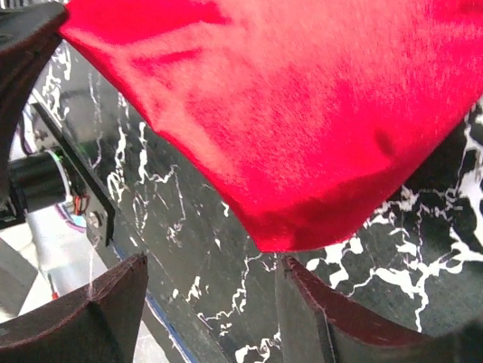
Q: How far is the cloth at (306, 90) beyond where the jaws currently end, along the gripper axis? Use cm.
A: The cloth at (306, 90) is 5.8 cm ahead.
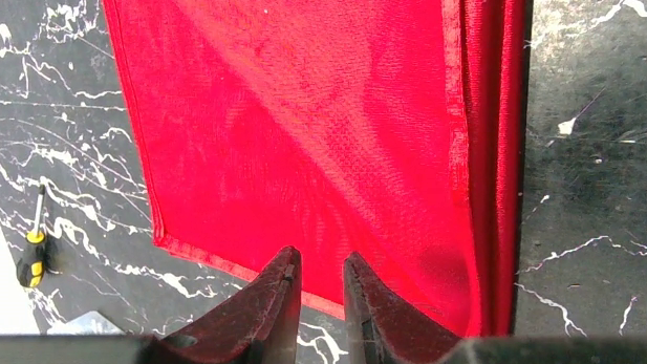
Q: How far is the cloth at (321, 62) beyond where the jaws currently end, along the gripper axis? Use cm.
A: The cloth at (321, 62) is 8.2 cm ahead.
